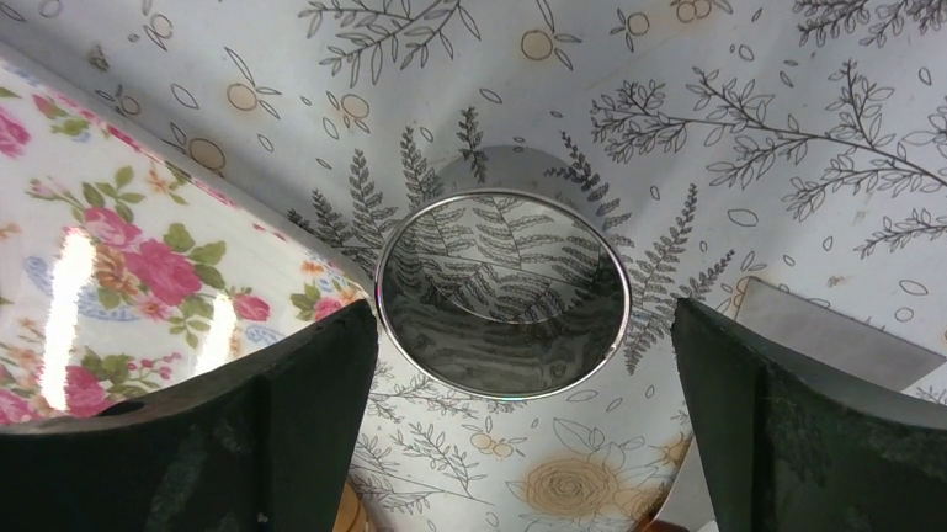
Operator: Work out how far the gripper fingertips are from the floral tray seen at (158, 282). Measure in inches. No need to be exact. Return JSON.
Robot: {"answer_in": 5}
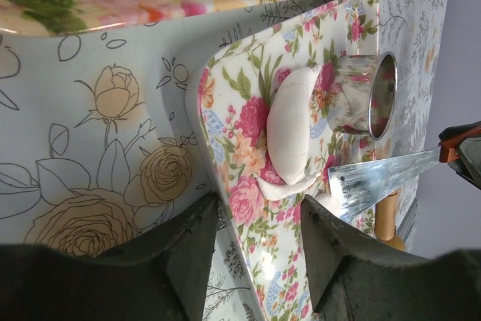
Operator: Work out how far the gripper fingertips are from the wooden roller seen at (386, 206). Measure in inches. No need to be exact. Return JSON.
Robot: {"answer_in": 13}
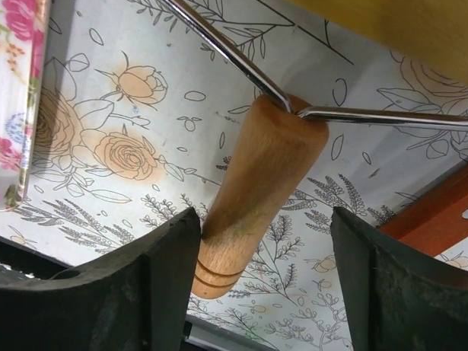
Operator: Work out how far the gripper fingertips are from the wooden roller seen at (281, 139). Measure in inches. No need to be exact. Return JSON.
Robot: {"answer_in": 2}
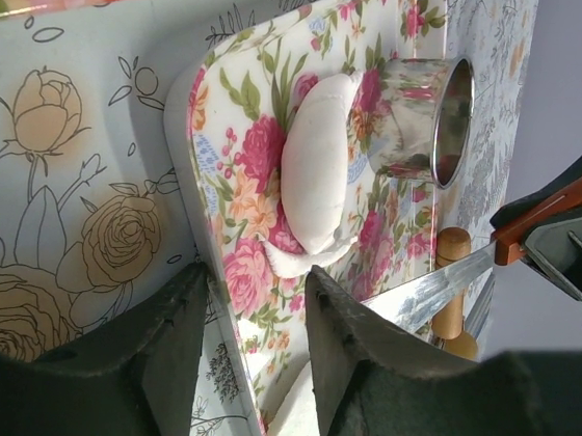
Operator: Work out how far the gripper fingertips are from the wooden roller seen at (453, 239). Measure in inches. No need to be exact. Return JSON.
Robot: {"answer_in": 12}
